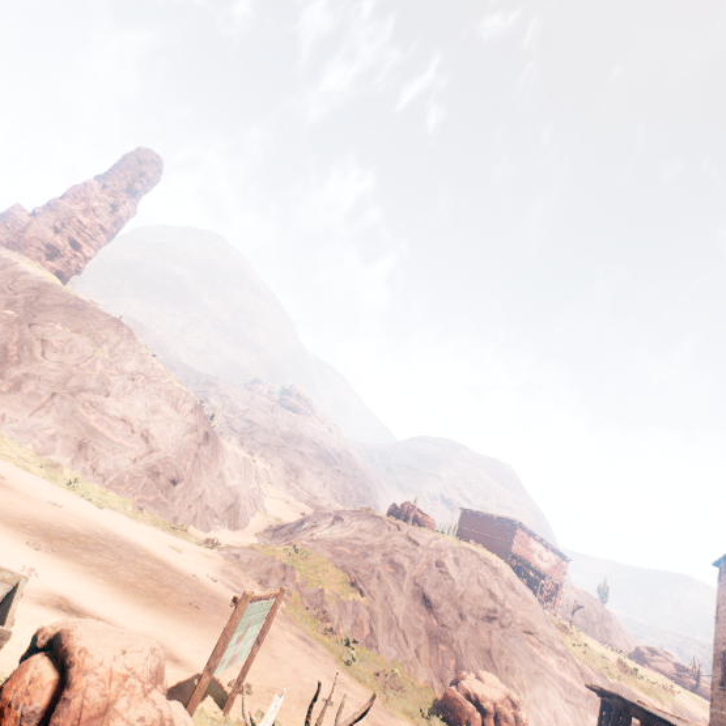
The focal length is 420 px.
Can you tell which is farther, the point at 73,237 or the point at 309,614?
the point at 73,237

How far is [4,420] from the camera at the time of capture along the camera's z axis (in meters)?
26.1

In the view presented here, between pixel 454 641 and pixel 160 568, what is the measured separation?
57.2ft

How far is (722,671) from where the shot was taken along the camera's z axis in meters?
18.5

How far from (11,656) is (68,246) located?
65.3 meters

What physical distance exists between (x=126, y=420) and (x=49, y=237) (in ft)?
130

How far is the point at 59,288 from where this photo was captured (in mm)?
43387

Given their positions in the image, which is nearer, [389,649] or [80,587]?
[80,587]

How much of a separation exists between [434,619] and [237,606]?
23176 millimetres

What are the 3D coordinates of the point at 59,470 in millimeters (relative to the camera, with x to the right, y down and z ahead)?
(-18232, 6407, 25073)

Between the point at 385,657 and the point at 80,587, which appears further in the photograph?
the point at 385,657

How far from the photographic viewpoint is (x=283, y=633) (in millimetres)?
17274

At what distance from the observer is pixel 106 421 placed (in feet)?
101

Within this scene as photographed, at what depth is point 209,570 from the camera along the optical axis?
71.2ft

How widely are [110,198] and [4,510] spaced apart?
204 feet

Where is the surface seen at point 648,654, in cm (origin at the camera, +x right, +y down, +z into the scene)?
(3579, 3657, 5531)

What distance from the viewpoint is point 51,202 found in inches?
2195

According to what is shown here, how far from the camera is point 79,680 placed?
3.84m

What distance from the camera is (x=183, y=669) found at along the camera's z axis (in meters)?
9.46

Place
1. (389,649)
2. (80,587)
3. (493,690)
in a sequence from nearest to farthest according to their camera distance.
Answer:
(80,587), (493,690), (389,649)

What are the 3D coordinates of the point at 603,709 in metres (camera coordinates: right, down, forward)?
(10.18, 14.66, 18.72)

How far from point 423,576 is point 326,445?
143ft

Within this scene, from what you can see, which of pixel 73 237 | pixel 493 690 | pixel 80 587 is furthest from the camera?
pixel 73 237
